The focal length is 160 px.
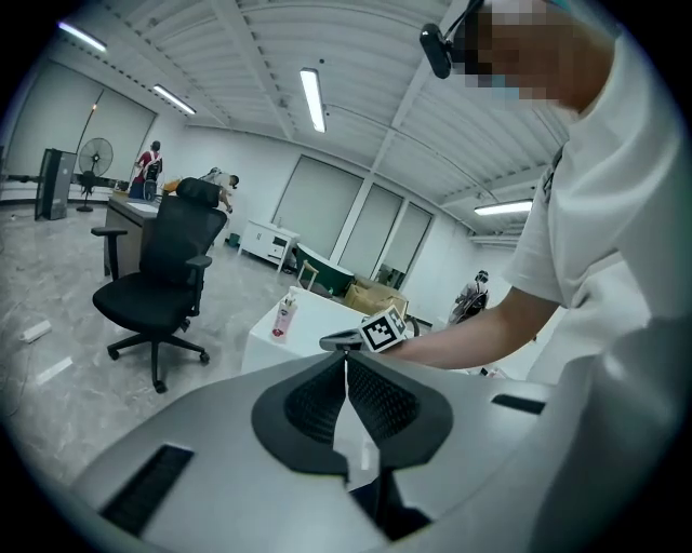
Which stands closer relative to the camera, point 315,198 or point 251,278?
point 251,278

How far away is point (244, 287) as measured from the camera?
1.963m

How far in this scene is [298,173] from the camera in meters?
3.169

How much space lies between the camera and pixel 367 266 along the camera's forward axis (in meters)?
3.689

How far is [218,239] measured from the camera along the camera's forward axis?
2785 mm

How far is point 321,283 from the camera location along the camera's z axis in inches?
116.03

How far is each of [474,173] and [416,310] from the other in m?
3.083

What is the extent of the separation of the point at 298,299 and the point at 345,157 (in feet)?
10.333

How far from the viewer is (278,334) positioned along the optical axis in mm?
614

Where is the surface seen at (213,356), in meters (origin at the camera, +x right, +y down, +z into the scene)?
(-0.920, 0.568, 0.889)

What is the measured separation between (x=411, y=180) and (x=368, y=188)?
937 millimetres

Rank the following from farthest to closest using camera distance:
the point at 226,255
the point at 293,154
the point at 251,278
the point at 293,154, the point at 226,255, the point at 251,278

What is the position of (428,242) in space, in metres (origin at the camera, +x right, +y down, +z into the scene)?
(1.896, -0.763, 3.465)

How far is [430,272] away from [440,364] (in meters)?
3.800

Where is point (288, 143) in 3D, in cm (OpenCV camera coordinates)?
(-127.5, -295.8, 294.0)

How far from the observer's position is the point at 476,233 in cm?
334.0

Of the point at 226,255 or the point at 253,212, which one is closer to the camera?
the point at 226,255

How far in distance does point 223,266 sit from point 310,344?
232.2 centimetres

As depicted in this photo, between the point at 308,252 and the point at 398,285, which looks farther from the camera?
the point at 398,285

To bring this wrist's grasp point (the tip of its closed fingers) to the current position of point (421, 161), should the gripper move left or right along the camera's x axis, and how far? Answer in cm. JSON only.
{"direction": "right", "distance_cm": 126.6}

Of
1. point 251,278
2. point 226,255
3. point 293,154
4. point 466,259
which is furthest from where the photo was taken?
point 466,259

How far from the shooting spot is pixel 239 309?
60.05 inches

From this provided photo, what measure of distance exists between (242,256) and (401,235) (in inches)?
134.74

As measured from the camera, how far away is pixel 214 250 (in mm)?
2586

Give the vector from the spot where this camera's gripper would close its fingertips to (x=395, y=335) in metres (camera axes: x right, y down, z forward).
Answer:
(0.087, 0.061, 0.186)

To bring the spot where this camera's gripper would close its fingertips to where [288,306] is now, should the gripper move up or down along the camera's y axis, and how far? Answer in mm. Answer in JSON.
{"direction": "down", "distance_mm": 61}

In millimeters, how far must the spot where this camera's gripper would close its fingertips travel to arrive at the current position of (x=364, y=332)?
213
